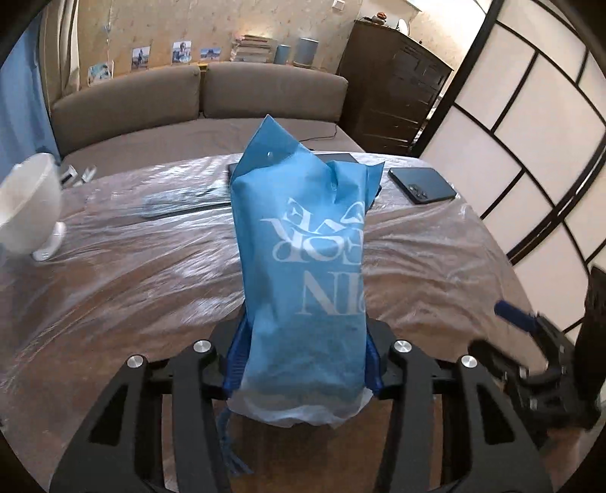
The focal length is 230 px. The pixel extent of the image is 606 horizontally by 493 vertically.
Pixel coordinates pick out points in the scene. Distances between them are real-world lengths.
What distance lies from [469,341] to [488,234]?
0.231 meters

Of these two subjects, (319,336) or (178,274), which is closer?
(319,336)

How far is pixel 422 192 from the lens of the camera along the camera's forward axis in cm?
29.3

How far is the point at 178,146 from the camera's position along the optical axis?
3.003 feet

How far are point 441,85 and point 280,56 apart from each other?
130.2cm

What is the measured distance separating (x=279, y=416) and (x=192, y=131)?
1.264 metres

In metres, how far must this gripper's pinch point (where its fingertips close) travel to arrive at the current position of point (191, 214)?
0.116

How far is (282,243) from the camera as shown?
0.095m

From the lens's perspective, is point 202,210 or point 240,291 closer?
point 240,291

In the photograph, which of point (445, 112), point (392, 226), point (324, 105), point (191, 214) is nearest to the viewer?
point (191, 214)

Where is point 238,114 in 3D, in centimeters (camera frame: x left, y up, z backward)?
(36.1, 76.6, -115.6)

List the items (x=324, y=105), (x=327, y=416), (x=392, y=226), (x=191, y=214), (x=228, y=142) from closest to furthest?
1. (x=327, y=416)
2. (x=191, y=214)
3. (x=392, y=226)
4. (x=228, y=142)
5. (x=324, y=105)

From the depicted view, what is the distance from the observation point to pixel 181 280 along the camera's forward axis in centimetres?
14.1

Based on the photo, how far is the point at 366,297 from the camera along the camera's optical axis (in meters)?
0.173

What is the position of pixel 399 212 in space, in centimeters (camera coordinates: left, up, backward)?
(-11.4, 4.0, -25.0)

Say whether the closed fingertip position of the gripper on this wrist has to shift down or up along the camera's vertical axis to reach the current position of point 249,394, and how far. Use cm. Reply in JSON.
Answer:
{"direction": "down", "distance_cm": 2.8}

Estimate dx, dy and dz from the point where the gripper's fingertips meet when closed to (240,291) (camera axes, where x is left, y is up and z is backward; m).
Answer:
(0.040, 0.006, -0.018)

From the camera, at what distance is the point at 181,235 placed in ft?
0.526

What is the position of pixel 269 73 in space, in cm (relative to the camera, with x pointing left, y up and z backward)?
(17.2, 97.2, -103.3)

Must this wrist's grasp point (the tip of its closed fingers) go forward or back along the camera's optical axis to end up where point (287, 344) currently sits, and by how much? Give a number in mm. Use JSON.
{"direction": "back", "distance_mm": 44}

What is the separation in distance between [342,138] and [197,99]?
2.992 feet

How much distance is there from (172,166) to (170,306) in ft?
0.485

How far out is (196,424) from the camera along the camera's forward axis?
0.138ft

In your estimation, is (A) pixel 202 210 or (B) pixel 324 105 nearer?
(A) pixel 202 210

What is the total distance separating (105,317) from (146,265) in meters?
0.050

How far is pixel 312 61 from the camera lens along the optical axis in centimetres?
124.5

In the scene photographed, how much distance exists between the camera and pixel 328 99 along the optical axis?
50.55 inches
